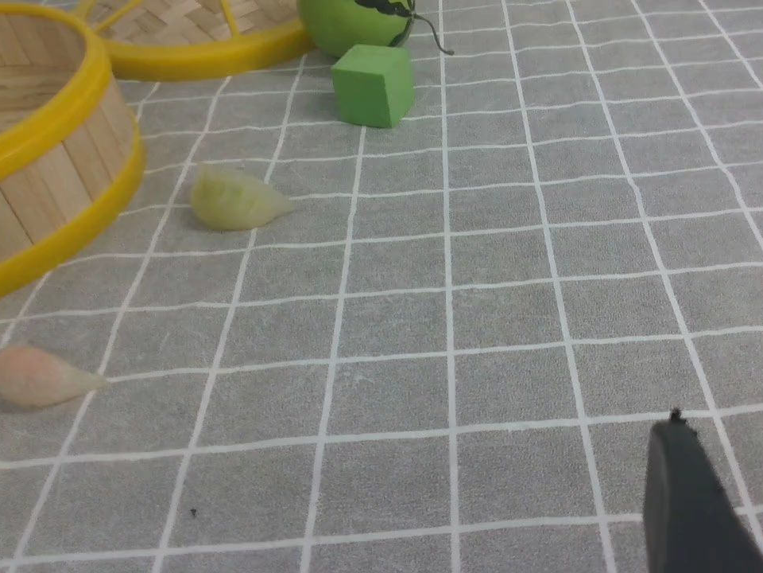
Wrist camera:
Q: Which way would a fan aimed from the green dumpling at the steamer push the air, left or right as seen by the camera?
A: left
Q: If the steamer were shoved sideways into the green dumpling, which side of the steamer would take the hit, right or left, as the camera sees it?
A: right
